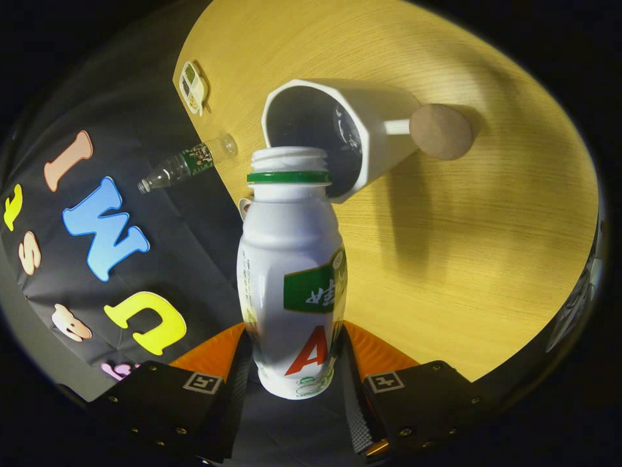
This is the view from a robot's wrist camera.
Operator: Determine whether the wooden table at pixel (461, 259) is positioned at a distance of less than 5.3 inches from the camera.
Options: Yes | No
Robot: No
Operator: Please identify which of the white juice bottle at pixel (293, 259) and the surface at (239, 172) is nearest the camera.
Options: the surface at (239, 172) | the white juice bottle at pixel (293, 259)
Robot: the white juice bottle at pixel (293, 259)
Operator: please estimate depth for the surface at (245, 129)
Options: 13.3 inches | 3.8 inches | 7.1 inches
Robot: 13.3 inches
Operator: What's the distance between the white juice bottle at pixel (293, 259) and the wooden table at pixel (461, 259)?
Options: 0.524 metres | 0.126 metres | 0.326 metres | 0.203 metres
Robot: 0.203 metres
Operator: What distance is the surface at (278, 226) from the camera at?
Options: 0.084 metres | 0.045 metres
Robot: 0.084 metres
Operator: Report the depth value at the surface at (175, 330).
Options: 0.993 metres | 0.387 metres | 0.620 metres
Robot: 0.620 metres
